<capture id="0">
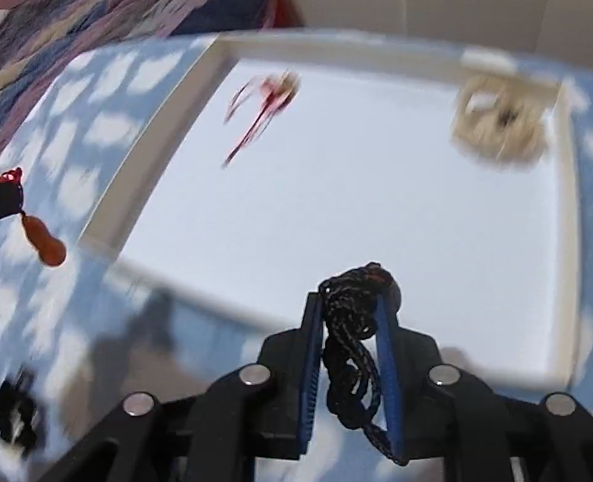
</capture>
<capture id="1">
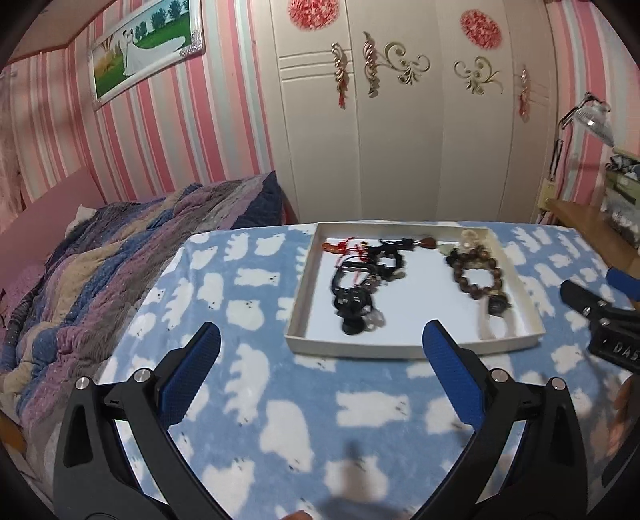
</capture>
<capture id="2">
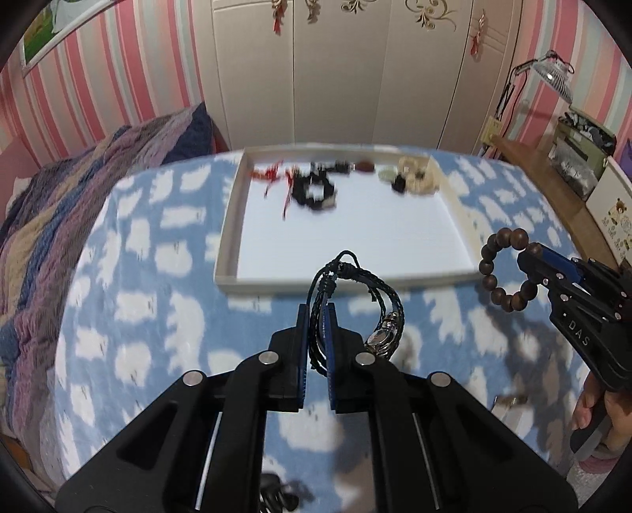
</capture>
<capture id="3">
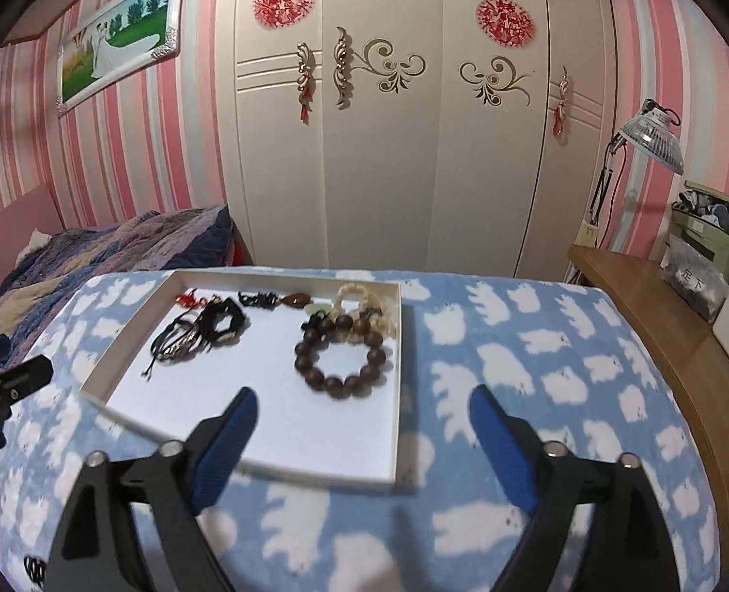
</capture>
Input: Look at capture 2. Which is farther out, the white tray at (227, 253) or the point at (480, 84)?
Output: The point at (480, 84)
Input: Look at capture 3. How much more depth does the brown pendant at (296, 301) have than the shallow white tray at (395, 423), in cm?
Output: 15.3 cm
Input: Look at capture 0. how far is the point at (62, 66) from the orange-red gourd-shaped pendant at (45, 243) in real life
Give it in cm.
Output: 104.7 cm
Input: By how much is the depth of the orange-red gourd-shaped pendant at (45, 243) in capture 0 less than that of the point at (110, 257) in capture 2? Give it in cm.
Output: 10.2 cm
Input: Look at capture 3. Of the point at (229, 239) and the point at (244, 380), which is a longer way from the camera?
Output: The point at (229, 239)
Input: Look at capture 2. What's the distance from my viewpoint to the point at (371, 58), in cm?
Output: 78.9 cm
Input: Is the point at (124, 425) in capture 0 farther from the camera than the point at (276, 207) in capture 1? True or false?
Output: False
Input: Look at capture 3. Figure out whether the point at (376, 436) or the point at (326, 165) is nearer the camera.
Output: The point at (376, 436)
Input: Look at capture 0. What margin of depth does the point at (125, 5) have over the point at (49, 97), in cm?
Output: 59.0 cm
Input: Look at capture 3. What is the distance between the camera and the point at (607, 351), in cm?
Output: 30.1 cm
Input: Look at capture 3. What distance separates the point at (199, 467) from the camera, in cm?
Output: 6.0 cm
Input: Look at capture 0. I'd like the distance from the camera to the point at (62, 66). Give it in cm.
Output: 89.1 cm
